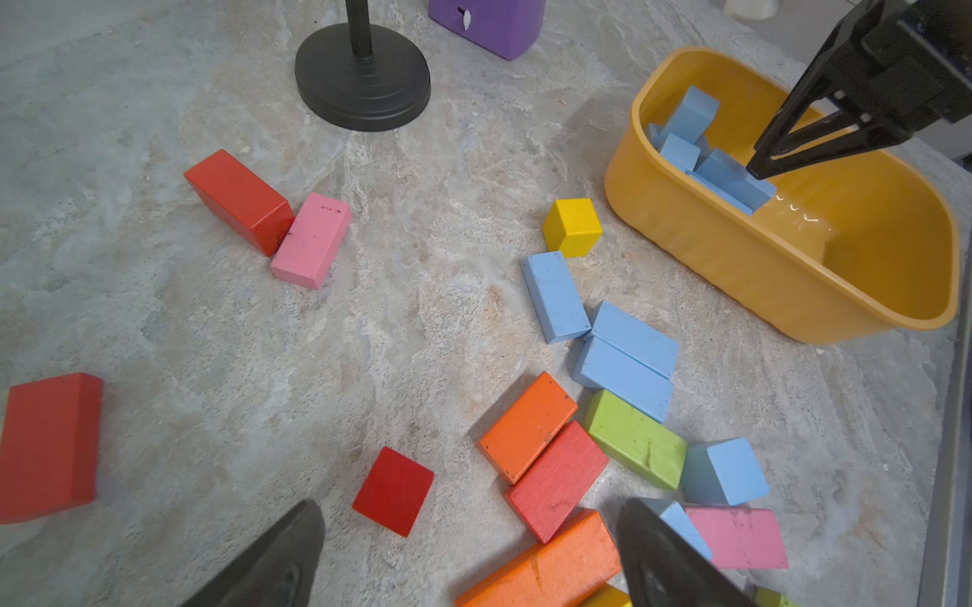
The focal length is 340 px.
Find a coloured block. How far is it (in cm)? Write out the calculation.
Pixel: (528, 425)
Edges: (493, 466), (564, 390)
Size in the image = √((564 - 493)² + (466 - 390)²) = 104 px
Real size ≈ 5.8 cm
Depth = focal length · real size / size in the image = 340 · 5.8 / 104 = 19.0 cm
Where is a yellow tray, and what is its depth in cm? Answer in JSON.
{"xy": [736, 263], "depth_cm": 23.8}
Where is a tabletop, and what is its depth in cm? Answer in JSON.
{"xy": [367, 341], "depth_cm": 21.1}
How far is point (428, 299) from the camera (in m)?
0.227
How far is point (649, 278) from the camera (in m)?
0.262
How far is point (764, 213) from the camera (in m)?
0.307
